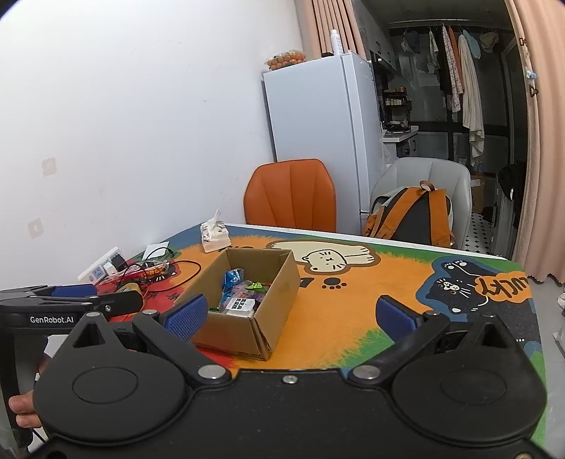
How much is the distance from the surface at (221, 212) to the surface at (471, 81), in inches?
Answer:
97.6 in
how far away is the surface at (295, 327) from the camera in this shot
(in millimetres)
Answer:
458 mm
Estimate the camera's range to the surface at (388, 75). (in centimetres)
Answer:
273.6 cm
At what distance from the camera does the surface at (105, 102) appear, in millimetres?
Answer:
703 mm
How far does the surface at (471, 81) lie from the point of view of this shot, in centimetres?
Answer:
172.5 cm
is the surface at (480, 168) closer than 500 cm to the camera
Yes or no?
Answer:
Yes
